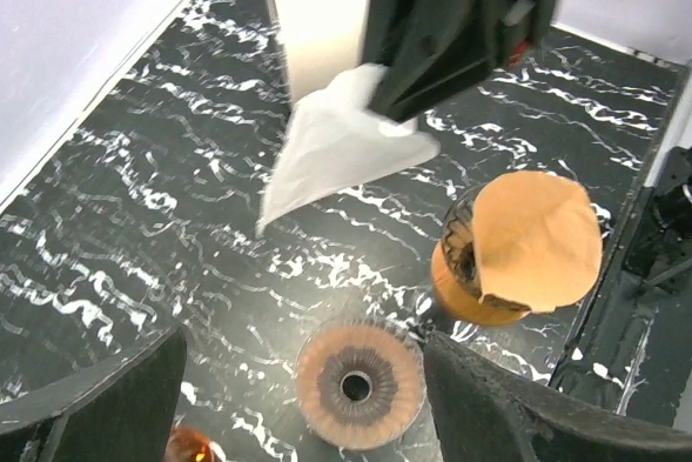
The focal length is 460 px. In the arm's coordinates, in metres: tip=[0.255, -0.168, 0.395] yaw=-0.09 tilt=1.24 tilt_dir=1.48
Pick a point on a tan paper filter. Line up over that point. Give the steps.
Tan paper filter: at (536, 232)
Where the gripper would land: (310, 411)
Gap right in the picture ≈ 0.184 m
Gap up in the picture ≈ 0.135 m
Picture right, in the arm's axes = (cos(yaw), sin(yaw)) = (cos(-0.09), sin(-0.09)) = (0.996, -0.090)
Picture up, in the arm's axes = (-sin(yaw), cos(yaw)) = (0.090, 0.996)
Move = gap right * picture right + gap up * picture up = 0.184 * (0.996, -0.090) + 0.135 * (0.090, 0.996) = (0.195, 0.118) m
New position = tip + move = (0.255, -0.168) + (0.195, 0.118) = (0.450, -0.050) m
Length of the move = sqrt(0.195^2 + 0.118^2) = 0.228 m
Lined up before the move (within 0.02 m)? 0.228 >= 0.02, so no
